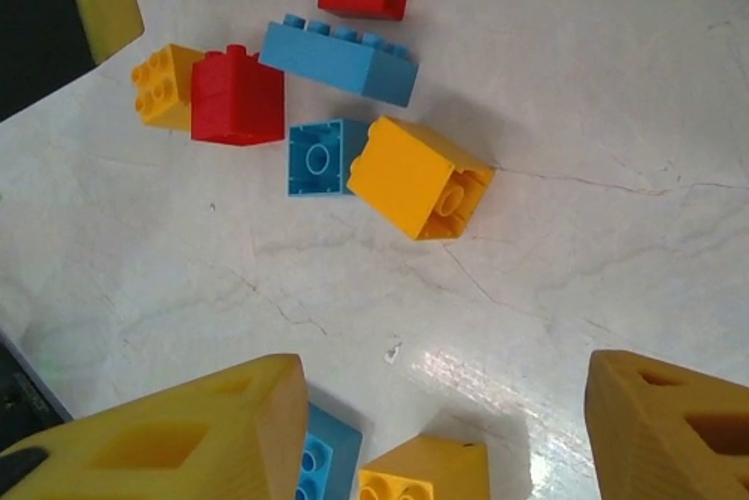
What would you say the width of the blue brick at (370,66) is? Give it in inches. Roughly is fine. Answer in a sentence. My estimate is 1 in.
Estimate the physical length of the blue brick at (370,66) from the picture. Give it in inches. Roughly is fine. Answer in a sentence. I'd put the blue brick at (370,66) at 3 in.
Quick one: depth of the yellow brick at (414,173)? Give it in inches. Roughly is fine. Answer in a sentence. It's about 8 in away.
